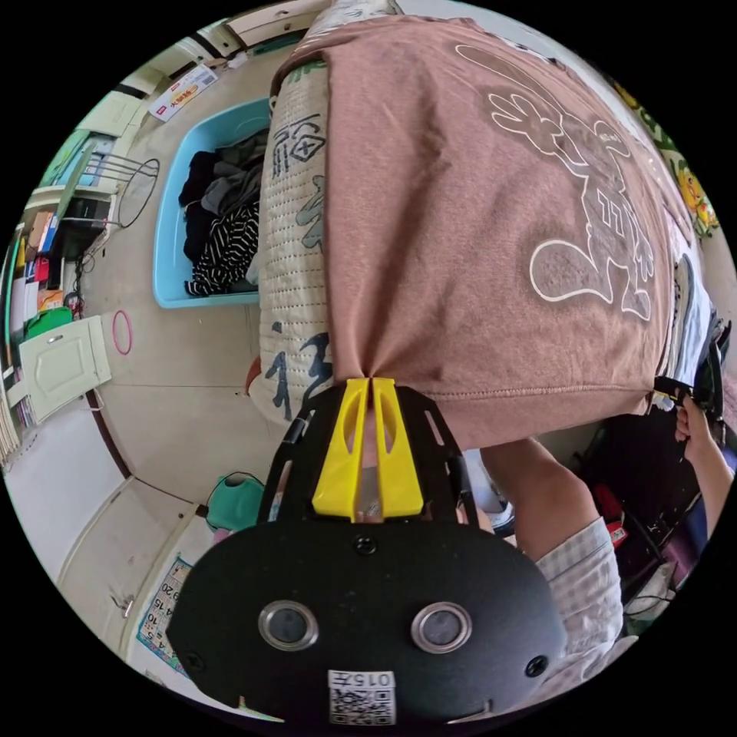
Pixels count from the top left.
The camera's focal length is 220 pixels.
Q1. I'd like the distance from the camera to the spot at (485, 236).
A: 83 millimetres B: 121 millimetres
A1. B

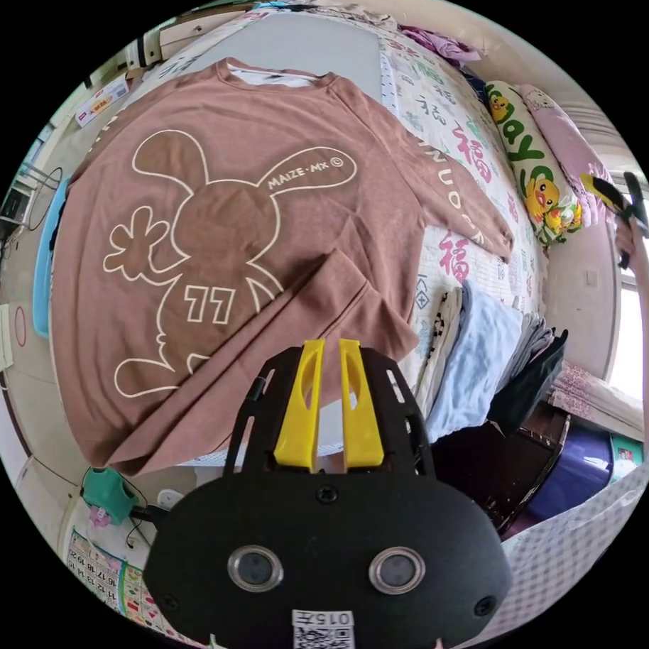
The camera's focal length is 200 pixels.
Q2. I'd like the distance from the camera to the spot at (205, 442).
A: 220 millimetres B: 136 millimetres C: 357 millimetres
A2. A

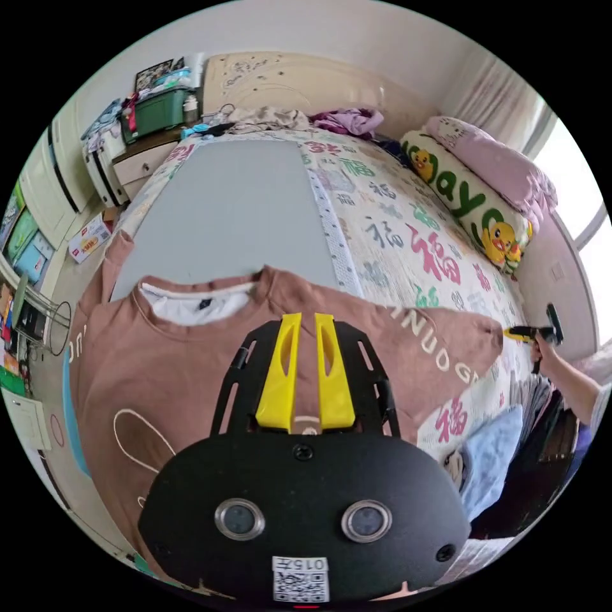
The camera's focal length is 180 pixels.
Q3. I'd like the distance from the camera to the spot at (171, 215).
A: 161 millimetres B: 1102 millimetres C: 306 millimetres D: 581 millimetres
A3. C

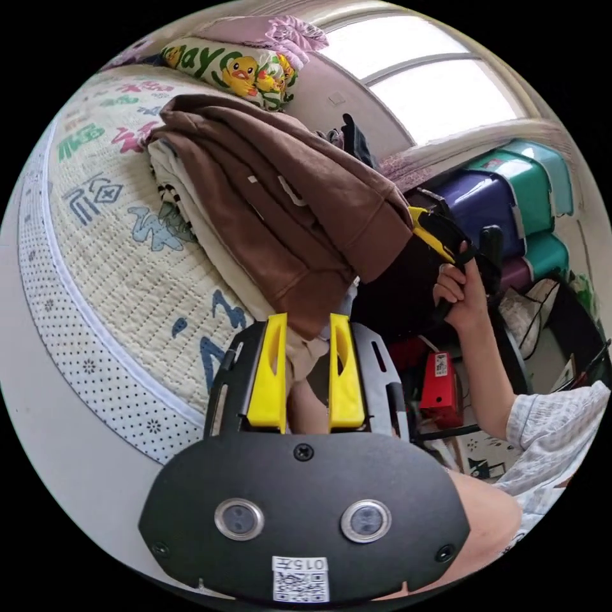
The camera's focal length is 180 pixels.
Q4. I'd like the distance from the camera to the spot at (244, 400).
A: 66 millimetres B: 96 millimetres
A4. A

